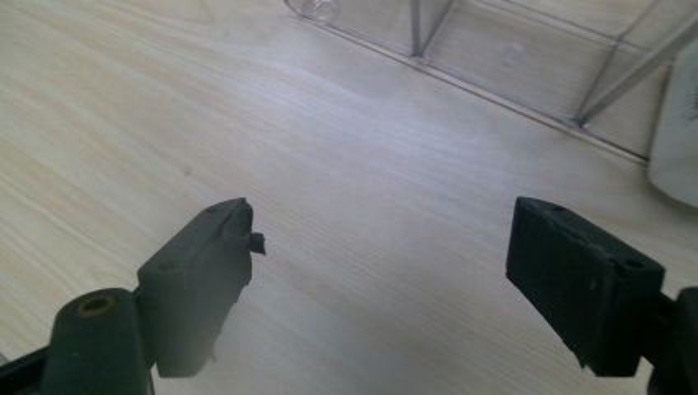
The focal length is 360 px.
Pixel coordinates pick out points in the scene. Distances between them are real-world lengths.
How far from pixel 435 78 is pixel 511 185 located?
0.212ft

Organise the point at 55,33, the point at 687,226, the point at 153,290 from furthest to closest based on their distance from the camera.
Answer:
the point at 55,33
the point at 687,226
the point at 153,290

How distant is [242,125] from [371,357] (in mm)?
139

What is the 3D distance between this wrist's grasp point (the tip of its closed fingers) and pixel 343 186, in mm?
72

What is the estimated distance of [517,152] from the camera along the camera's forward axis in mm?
166

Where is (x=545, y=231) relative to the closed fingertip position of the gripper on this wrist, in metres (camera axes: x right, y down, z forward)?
(0.038, 0.002, -0.028)

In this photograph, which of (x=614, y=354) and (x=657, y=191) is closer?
(x=614, y=354)

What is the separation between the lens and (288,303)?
0.590ft

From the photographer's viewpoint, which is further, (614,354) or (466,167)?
(466,167)

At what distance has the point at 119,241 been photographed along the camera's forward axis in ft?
0.68

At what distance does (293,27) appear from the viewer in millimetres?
202

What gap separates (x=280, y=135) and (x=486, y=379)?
6.07 inches

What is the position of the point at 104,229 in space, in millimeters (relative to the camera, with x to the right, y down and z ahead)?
(-145, 19, 211)

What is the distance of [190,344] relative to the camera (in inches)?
2.71

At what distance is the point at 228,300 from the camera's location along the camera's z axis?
0.275ft

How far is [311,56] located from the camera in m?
0.20

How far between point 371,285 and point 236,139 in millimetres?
109

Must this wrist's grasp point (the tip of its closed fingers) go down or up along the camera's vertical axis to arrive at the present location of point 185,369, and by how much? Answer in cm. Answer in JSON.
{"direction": "down", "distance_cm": 2.7}

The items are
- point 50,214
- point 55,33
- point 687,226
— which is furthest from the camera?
point 55,33

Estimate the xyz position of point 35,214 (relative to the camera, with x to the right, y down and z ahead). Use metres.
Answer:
(-0.198, 0.011, 0.224)

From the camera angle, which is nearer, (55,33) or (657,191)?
(657,191)

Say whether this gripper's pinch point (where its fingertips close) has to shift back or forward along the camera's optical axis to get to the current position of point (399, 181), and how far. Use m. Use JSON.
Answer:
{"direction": "forward", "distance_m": 0.064}

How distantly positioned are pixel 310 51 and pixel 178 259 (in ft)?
0.52

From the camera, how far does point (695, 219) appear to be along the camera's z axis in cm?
14.7

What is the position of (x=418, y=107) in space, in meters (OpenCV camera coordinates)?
(0.035, -0.045, 0.179)

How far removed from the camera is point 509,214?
16.3cm

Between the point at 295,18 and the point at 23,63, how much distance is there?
19.9 cm
